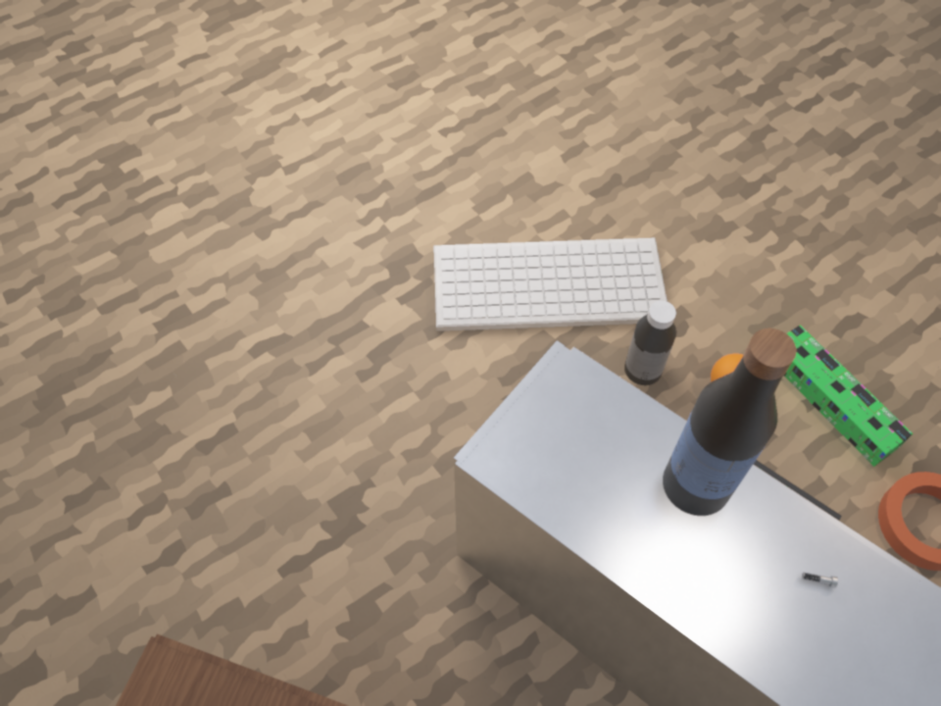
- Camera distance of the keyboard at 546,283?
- I'd say 119.5 cm.
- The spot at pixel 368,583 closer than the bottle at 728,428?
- no
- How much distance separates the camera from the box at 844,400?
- About 108.5 cm from the camera.
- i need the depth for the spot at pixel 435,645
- Depth: 97.5 cm.
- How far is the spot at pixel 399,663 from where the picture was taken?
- Close to 96.6 cm.
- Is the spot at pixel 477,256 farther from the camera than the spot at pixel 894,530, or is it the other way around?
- The spot at pixel 477,256 is the more distant one.
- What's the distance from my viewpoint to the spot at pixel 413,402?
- The camera is 112.4 cm from the spot at pixel 413,402.
